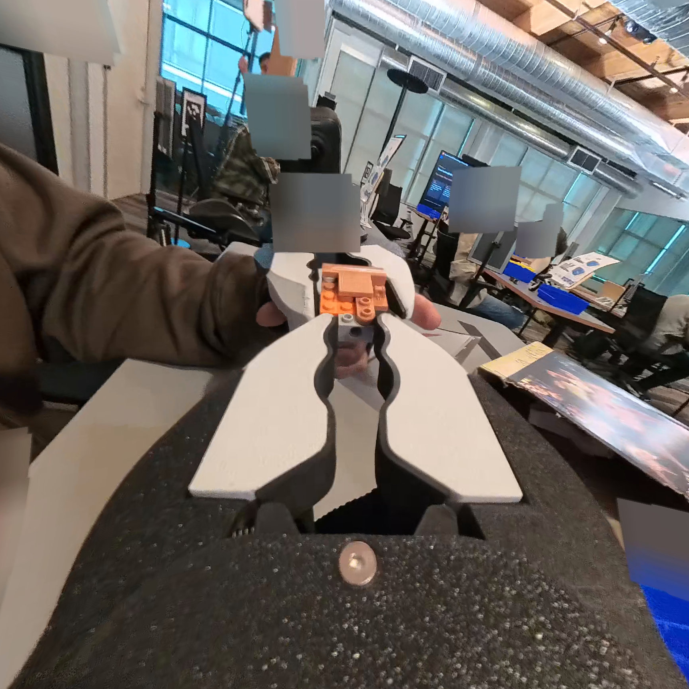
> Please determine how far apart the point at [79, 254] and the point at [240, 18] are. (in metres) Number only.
5.92
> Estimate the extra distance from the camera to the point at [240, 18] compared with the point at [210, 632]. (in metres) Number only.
4.24
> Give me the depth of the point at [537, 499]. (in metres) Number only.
0.06
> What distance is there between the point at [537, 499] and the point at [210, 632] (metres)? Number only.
0.06
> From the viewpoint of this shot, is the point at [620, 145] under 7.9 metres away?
yes
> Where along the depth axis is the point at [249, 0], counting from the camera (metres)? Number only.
2.84
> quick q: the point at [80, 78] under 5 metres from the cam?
yes
